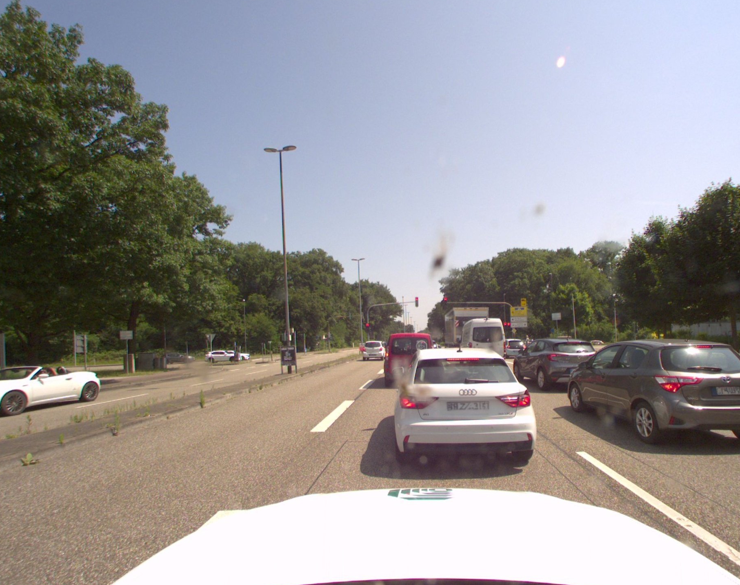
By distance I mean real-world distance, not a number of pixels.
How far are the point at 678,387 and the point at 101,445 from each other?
27.4ft

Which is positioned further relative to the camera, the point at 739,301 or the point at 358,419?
the point at 739,301

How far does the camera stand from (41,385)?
12.7 meters

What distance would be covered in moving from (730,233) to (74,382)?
2611 centimetres

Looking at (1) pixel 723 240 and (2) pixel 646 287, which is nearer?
(1) pixel 723 240

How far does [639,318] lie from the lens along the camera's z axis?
23559 millimetres

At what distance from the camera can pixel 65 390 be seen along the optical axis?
1341 cm

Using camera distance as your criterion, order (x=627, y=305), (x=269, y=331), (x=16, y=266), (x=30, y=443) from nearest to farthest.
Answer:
(x=30, y=443) < (x=16, y=266) < (x=627, y=305) < (x=269, y=331)

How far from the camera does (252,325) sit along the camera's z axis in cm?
7717

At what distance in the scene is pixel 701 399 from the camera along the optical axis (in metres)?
4.71

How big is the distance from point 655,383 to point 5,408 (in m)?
15.8

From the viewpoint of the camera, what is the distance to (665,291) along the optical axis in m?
19.0

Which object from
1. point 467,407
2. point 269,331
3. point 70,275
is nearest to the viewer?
point 467,407

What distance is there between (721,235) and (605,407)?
1583 cm

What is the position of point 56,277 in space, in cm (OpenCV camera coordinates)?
(-1431, -52, 2034)

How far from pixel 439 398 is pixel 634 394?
3375 mm

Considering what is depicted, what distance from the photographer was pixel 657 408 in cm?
487

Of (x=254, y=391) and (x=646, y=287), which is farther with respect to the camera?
(x=646, y=287)

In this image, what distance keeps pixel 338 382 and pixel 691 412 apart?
37.5 ft

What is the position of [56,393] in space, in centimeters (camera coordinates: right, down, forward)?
(-950, 313, 1307)

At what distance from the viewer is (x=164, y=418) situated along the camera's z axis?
813 centimetres

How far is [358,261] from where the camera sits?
43838 millimetres

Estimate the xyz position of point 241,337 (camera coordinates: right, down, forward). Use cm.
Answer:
(-2403, 891, 7845)
